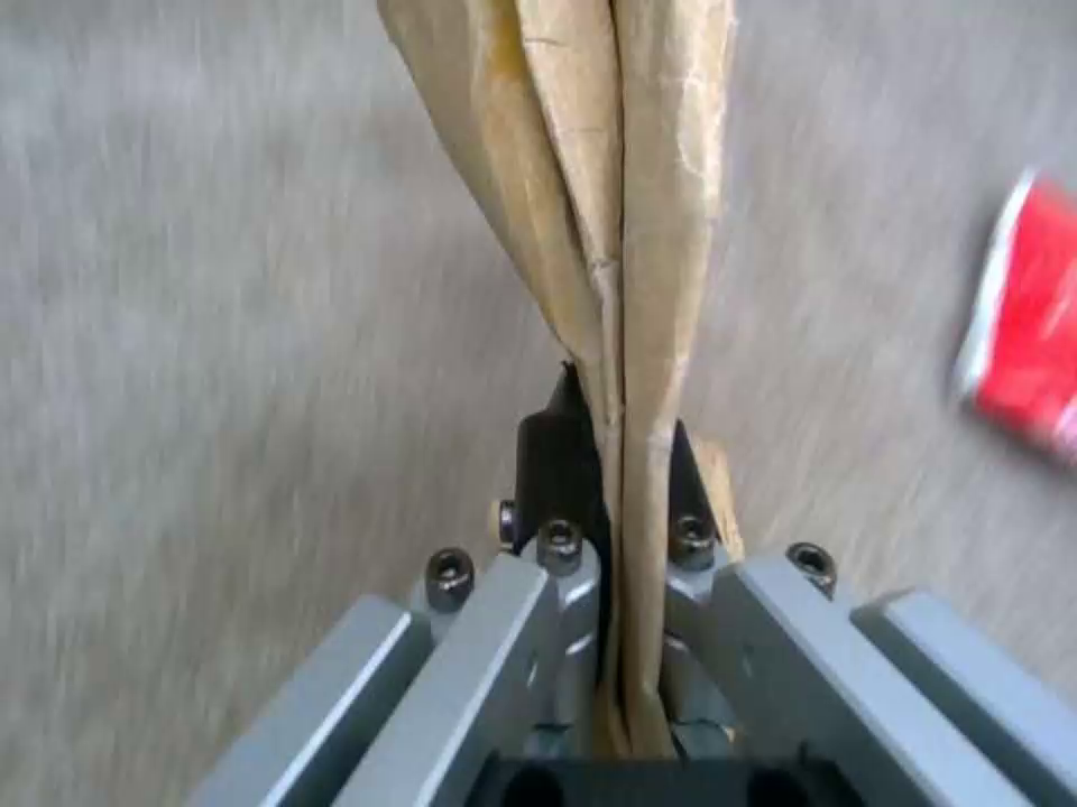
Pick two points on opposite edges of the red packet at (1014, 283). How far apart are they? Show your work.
True size ≈ 12.3 cm
Edge pixels: (1014, 185), (1014, 432)
Size in the image = 432 - 185 = 247 px
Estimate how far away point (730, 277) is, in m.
0.219
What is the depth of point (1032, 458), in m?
0.236
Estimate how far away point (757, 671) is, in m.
0.076
